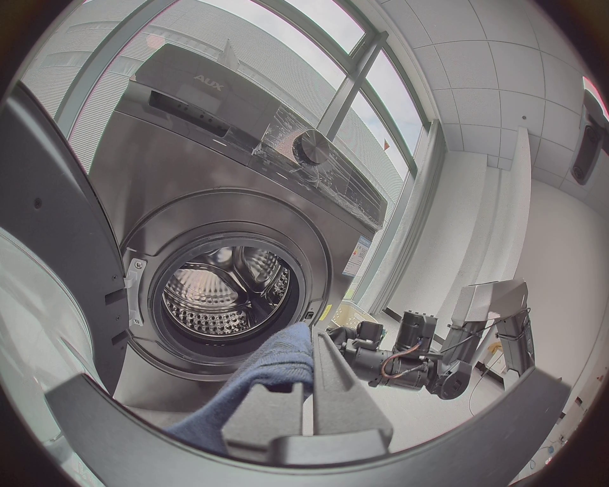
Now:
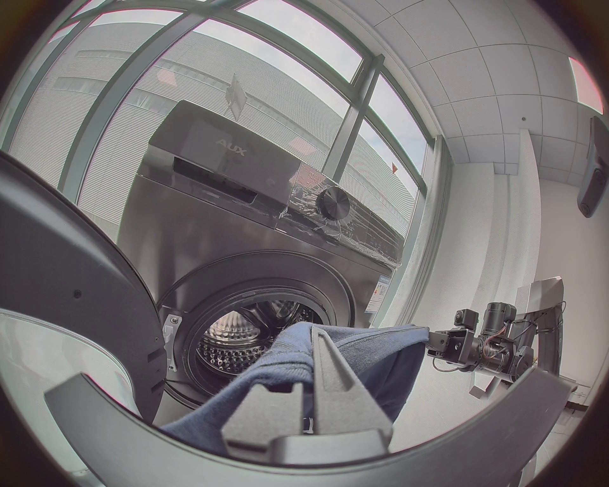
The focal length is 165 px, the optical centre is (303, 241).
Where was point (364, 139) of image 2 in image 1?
[357, 114]
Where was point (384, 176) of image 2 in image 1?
[374, 153]
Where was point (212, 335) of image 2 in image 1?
[188, 297]
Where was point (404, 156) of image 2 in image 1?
[397, 134]
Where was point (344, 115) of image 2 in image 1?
[339, 86]
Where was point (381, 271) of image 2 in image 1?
[361, 231]
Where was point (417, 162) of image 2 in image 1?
[410, 143]
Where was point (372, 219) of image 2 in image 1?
[354, 174]
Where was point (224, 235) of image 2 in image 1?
[194, 169]
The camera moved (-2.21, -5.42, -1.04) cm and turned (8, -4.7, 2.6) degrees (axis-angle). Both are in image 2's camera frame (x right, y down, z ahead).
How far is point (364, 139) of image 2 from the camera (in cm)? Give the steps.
In image 1: (357, 114)
Lens distortion: too large to triangulate
Depth by eye: about 117.9 cm
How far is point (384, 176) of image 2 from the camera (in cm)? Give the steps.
In image 1: (374, 153)
Lens distortion: too large to triangulate
Depth by eye: about 138.7 cm
